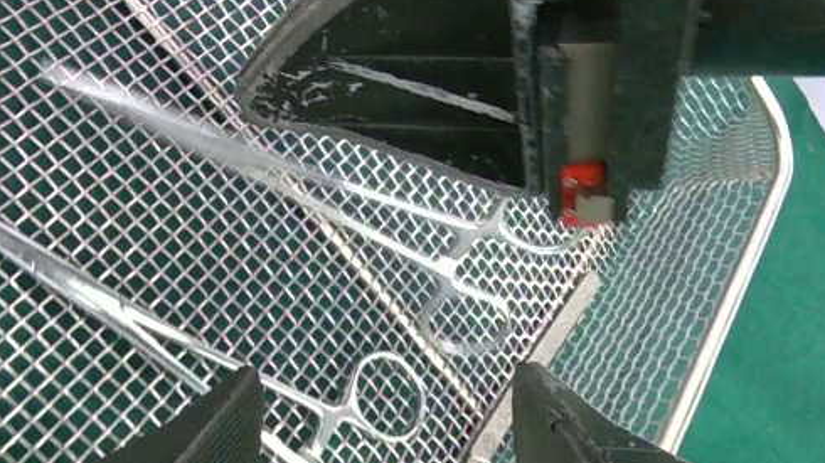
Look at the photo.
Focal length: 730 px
### Straight-line distance, gripper fingertips to the scissors seen at column 204, row 142? Report lengths in millimeters.
110 millimetres.

